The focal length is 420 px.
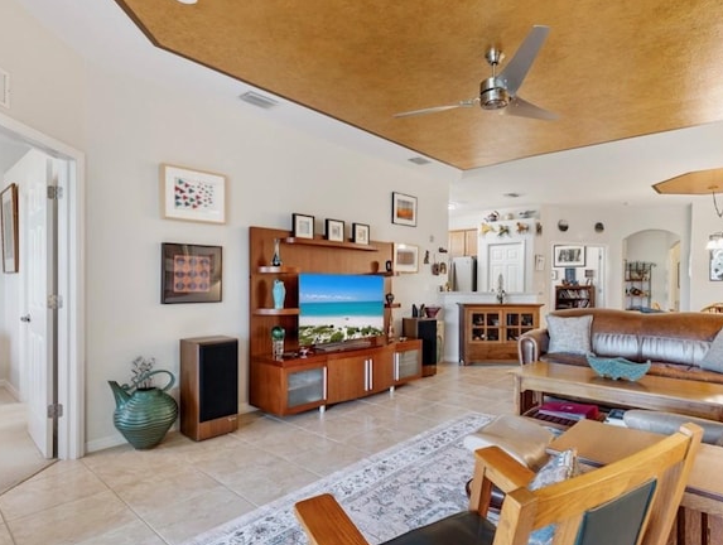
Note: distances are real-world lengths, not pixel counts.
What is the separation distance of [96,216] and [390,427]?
110 inches

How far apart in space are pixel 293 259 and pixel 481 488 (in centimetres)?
324

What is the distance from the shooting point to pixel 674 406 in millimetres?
2705

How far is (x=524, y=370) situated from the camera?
3.44 metres

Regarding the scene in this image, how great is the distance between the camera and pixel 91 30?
2.69m

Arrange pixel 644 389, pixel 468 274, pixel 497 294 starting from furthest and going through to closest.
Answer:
pixel 468 274 > pixel 497 294 > pixel 644 389

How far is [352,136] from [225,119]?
4.37ft

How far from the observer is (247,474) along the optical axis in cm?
265

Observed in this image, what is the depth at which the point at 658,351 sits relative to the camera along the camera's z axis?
4.14 metres

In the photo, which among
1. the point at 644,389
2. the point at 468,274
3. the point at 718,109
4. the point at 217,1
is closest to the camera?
the point at 217,1

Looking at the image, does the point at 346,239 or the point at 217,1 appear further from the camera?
the point at 346,239

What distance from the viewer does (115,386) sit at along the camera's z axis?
301 centimetres

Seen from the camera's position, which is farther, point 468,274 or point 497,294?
point 468,274

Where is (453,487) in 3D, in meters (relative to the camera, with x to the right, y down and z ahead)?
(0.55, 1.29, 2.44)

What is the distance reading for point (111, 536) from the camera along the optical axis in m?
2.02

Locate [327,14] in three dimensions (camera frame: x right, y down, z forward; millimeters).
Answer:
(-191, -1472, 2423)

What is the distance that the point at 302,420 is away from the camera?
12.2 ft

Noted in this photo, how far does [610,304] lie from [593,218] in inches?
73.3

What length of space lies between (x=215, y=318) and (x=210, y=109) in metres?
1.83

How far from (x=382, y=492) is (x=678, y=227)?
8574 mm

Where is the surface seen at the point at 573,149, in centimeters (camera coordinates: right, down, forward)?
(250, -144, 483)

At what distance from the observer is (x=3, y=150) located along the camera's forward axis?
489 centimetres

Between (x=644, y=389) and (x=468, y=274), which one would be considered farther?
(x=468, y=274)
